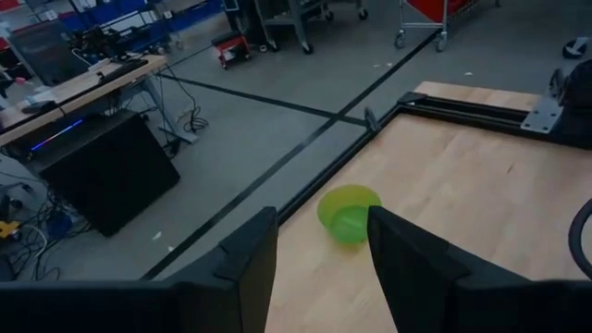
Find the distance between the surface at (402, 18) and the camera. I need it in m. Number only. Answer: 3.10
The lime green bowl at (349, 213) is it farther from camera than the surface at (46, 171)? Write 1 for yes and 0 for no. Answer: 0
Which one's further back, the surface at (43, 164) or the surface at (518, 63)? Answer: surface at (518, 63)
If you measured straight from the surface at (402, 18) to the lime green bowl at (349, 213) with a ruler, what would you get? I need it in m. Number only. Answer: 3.16
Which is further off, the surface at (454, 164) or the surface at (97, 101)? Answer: surface at (97, 101)
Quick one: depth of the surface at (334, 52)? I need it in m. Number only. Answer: 3.38
